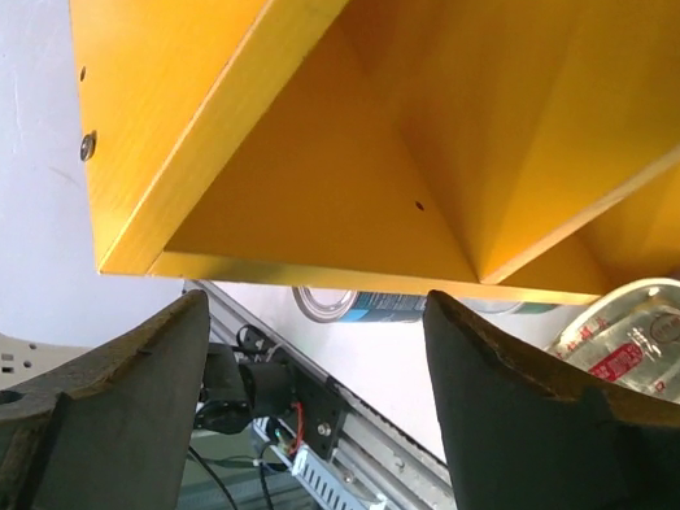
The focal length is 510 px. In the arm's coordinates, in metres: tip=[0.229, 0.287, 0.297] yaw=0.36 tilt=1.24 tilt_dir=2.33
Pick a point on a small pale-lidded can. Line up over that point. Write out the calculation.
Small pale-lidded can: at (650, 339)
Going straight down, the gripper lands at: (618, 311)
Offset right in the picture ≈ 0.016 m
Offset up in the picture ≈ -0.017 m
Picture right, in the arm's axes = (cos(yaw), sin(yaw)) = (cos(0.36), sin(0.36)) = (0.936, 0.352)
Picture up, in the arm's axes = (-sin(yaw), cos(yaw)) = (-0.352, 0.936)
Move = offset right × picture right + offset up × picture up = 0.016 × (0.936, 0.352) + (-0.017) × (-0.352, 0.936) = (0.021, -0.010) m
Goal = tip + move = (0.229, 0.287) + (0.021, -0.010) = (0.250, 0.277) m
Length of the move = √(0.021² + (-0.010)²) = 0.023 m
Lined up to begin with (within 0.02 m)? 0.023 ≥ 0.02, so no
